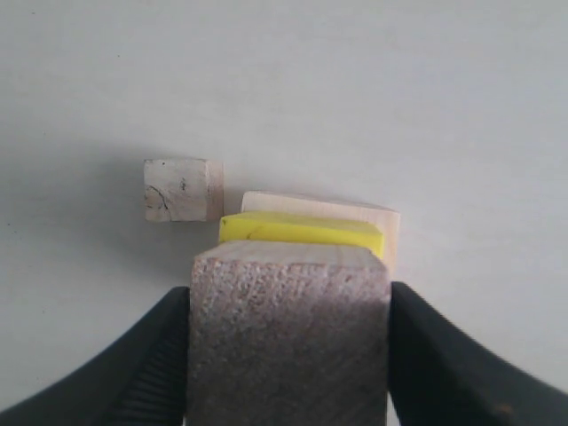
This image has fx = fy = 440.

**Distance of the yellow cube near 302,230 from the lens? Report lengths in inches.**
Close to 6.3 inches.

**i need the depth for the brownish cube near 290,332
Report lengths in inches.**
It's roughly 4.0 inches from the lens.

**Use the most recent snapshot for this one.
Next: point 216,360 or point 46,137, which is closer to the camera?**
Point 216,360, by the look of it.

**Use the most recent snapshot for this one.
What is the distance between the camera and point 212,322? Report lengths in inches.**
It's roughly 4.1 inches from the lens.

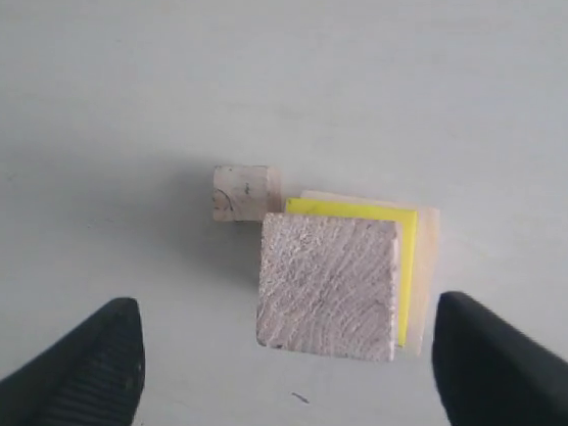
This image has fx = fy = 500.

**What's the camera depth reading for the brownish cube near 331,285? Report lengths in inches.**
It's roughly 7.0 inches from the lens.

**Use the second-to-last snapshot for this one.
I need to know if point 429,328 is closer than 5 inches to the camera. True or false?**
True

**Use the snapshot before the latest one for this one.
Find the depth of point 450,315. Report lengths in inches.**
The depth is 11.3 inches.

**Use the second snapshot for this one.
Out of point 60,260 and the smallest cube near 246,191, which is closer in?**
The smallest cube near 246,191.

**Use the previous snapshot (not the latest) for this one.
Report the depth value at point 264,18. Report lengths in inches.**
The depth is 12.1 inches.

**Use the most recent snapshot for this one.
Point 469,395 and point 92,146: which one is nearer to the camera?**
The closer one is point 469,395.

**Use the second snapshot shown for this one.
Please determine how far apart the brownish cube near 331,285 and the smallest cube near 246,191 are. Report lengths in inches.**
About 7.2 inches apart.

